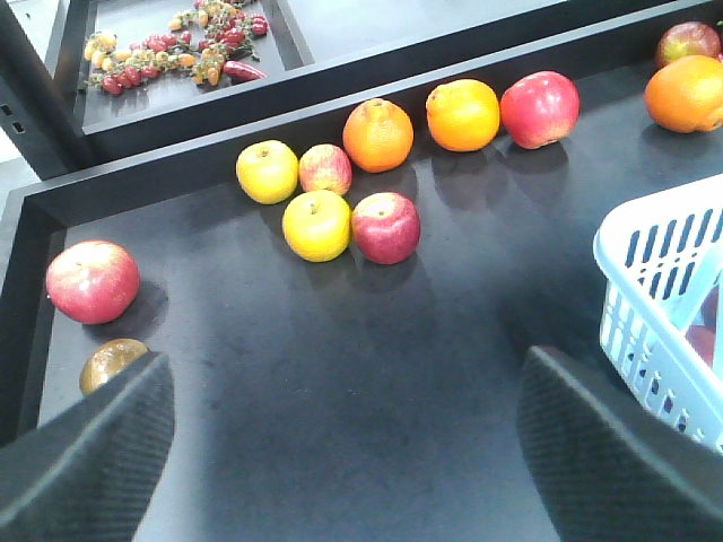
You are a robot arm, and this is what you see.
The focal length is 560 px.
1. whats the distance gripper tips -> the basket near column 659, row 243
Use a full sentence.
The basket near column 659, row 243 lies roughly 429 mm from the fingertips.
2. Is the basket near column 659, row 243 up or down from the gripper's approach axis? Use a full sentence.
For pointing at the basket near column 659, row 243, the required vertical shift in the gripper's own frame is down.
